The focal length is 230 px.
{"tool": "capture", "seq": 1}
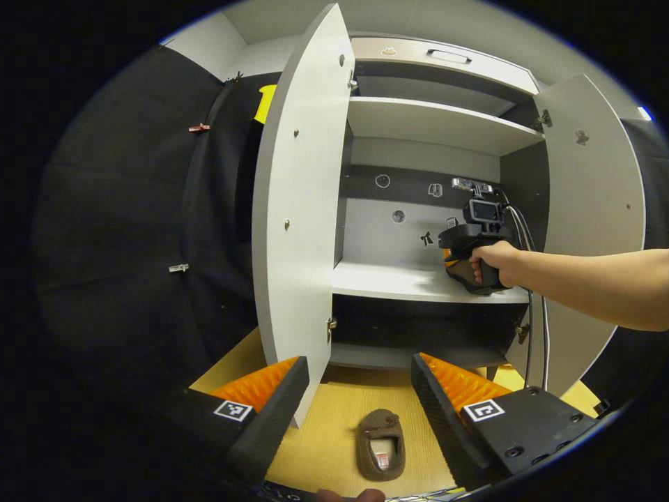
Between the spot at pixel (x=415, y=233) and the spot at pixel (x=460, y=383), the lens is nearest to the spot at pixel (x=460, y=383).
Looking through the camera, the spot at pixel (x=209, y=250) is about 90 centimeters away.
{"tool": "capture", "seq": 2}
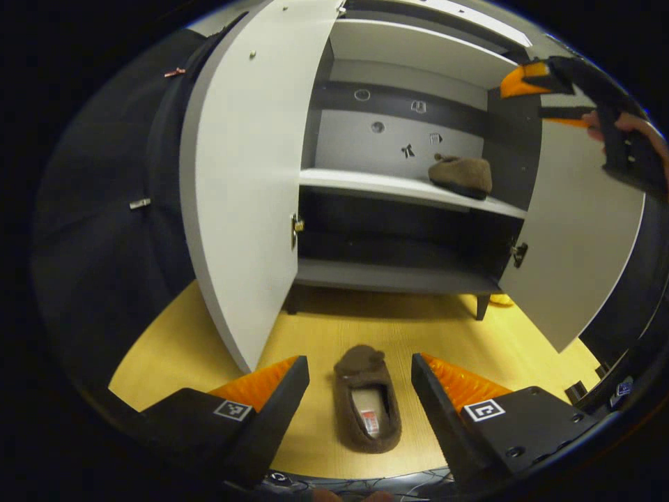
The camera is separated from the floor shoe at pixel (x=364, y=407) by 23 centimeters.
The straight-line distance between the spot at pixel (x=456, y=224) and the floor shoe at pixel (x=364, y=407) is 61 centimeters.
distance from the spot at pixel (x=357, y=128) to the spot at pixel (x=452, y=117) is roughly 30 centimeters
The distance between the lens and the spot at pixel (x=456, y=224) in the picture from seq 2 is 61 centimeters.
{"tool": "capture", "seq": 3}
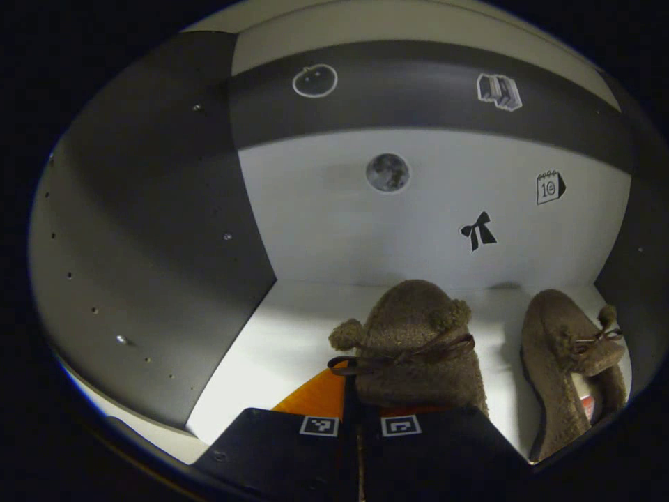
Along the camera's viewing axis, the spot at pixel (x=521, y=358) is 13 centimeters out.
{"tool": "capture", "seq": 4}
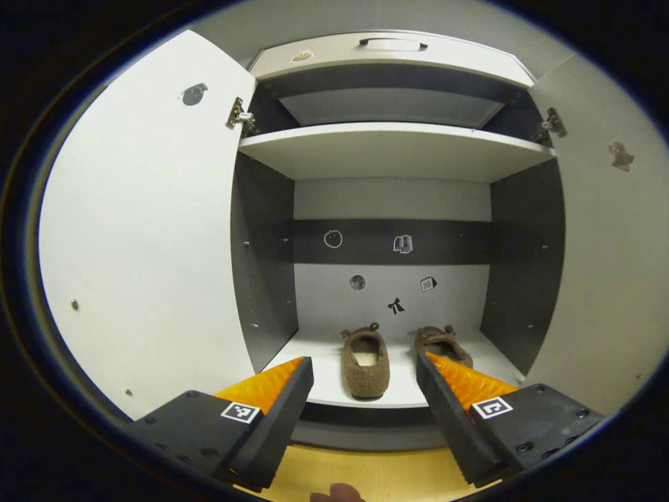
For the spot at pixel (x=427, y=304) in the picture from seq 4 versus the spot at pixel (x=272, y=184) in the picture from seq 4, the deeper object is the spot at pixel (x=427, y=304) in the picture from seq 4.
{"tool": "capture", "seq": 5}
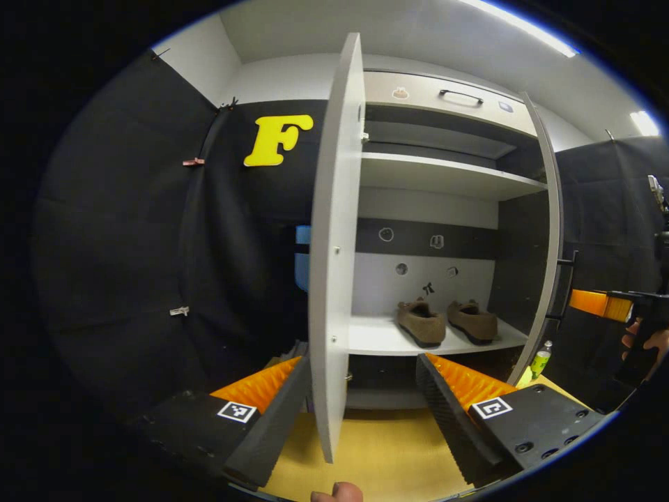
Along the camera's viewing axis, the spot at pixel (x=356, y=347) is 43 centimeters out.
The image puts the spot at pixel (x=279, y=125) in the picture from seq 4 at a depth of 39 centimeters.
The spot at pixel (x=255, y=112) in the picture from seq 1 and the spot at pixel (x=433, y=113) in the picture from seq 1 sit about 84 centimeters from each other.
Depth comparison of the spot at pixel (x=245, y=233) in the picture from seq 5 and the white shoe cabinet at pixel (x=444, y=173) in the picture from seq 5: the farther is the spot at pixel (x=245, y=233) in the picture from seq 5.
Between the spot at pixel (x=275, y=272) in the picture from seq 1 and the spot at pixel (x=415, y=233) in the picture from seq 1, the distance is 56 centimeters.
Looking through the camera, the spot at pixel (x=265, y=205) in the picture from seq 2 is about 24 centimeters away.
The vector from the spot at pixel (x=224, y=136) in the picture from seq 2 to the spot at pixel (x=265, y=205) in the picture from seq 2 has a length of 12 centimeters.
